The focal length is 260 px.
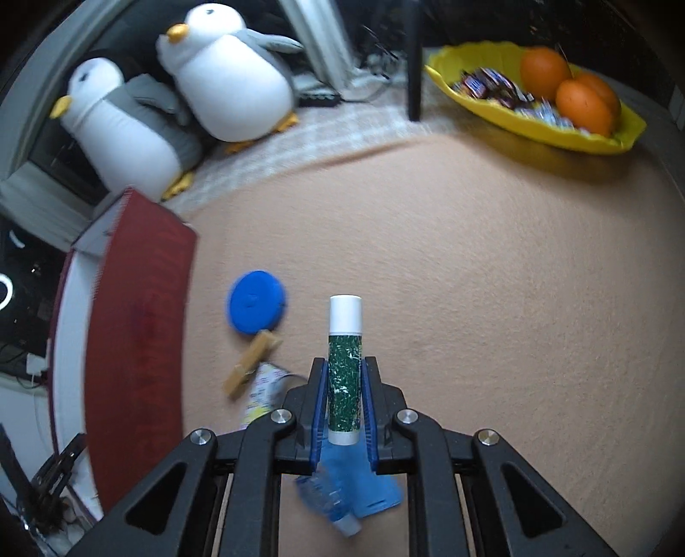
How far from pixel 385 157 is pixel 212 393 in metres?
0.259

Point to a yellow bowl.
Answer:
(600,137)

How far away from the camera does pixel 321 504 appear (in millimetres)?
134

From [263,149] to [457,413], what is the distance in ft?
1.085

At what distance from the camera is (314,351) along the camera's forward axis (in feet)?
0.593

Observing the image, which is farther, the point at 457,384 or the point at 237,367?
the point at 237,367

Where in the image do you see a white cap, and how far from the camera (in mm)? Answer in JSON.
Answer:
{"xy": [345, 315], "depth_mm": 121}

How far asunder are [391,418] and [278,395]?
112 millimetres

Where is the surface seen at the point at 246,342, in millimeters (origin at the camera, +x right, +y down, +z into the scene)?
(-77, 36, 198)

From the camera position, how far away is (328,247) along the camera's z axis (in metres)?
0.203

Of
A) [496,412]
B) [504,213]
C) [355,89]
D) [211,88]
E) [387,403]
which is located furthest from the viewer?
[355,89]

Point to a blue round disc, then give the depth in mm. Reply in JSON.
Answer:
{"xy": [256, 306], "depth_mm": 190}

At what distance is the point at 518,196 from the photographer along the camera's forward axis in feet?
0.561

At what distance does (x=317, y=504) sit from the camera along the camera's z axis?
134 mm

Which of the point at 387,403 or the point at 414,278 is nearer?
the point at 387,403

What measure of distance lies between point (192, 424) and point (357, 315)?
7.56 inches

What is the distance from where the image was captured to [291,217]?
223mm

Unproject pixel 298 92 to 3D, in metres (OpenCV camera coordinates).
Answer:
(-0.066, -0.293, 0.291)

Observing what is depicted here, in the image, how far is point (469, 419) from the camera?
0.458 feet

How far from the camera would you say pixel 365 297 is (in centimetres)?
18.3

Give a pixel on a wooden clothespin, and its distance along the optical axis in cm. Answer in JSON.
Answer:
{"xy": [251, 364], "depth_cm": 17.8}
